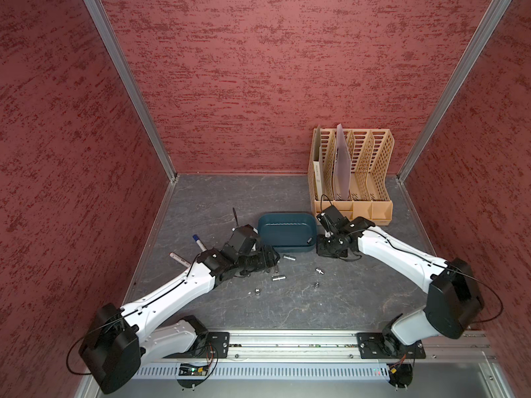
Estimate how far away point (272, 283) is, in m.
0.881
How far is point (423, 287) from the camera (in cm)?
47.4
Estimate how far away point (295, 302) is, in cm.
83.9
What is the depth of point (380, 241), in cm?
55.3
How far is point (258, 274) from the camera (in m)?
0.905
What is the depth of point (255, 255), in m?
0.728
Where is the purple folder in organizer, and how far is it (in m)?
(341, 188), 1.171 m
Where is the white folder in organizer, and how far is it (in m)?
(318, 169), 0.883 m
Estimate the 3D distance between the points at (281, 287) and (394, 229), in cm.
55.0
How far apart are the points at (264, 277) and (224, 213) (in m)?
0.350
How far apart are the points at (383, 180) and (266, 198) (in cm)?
53.8
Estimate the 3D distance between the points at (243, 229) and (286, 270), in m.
0.359
